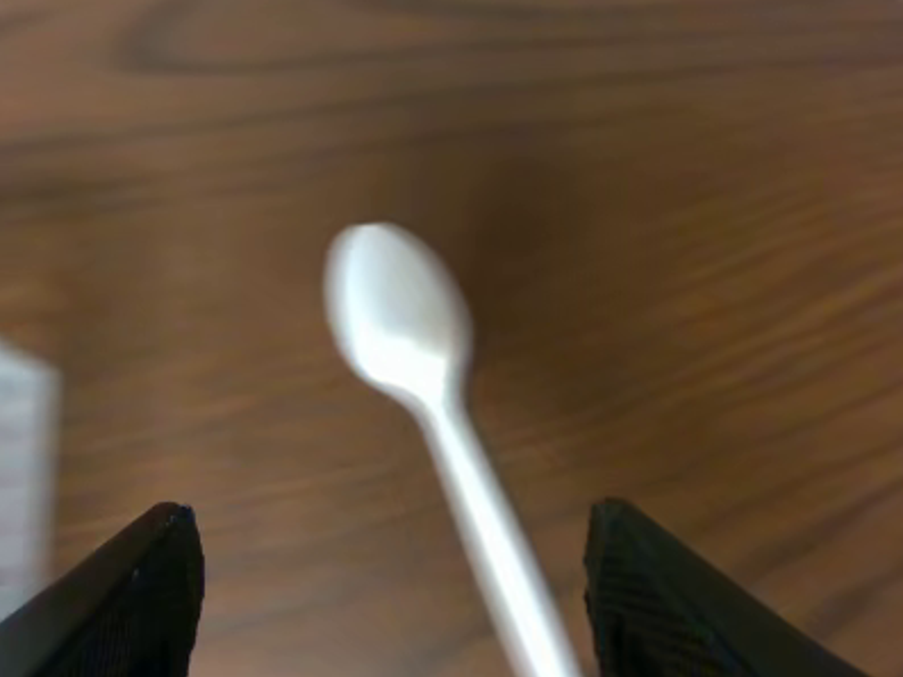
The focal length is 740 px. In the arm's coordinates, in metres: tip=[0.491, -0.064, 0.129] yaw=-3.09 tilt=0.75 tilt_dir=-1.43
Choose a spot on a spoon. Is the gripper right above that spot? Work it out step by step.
Spoon: pixel (399, 319)
Where the gripper would land: (415, 547)
Offset right in the image ≈ -0.005 m
Offset up in the image ≈ 0.070 m
Image right, in the arm's axes = (cos(yaw), sin(yaw)) = (cos(-3.09), sin(-3.09)) = (-0.999, -0.052)
Image up, in the arm's axes = (-sin(yaw), cos(yaw)) = (0.052, -0.999)
Move = offset right × image right + offset up × image up = -0.005 × (-0.999, -0.052) + 0.070 × (0.052, -0.999) = (0.009, -0.070) m
Target = tip + move = (0.491, -0.064) + (0.009, -0.070) = (0.500, -0.134) m
Length of the move = √(0.009² + (-0.070)²) = 0.071 m
Lined up (within 0.02 m)? 0.071 ≥ 0.02, so no
